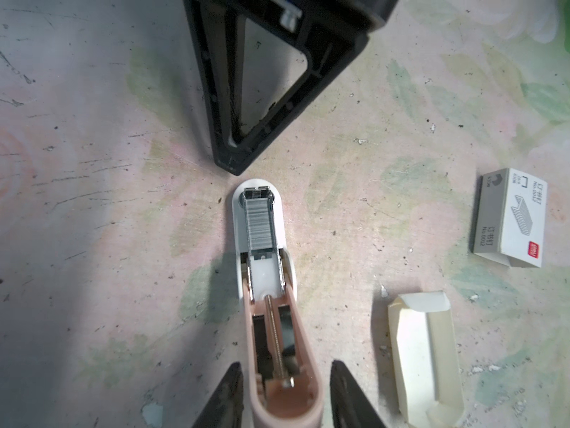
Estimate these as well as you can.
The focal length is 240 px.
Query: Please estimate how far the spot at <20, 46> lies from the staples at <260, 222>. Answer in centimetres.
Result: Approximately 16.0 cm
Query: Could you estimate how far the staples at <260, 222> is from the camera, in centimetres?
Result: Approximately 12.6 cm
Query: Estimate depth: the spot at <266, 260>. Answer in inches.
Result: Approximately 4.8 in
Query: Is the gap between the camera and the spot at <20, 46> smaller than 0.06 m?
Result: No
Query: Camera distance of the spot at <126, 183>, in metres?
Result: Approximately 0.133 m
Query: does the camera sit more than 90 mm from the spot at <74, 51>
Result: Yes
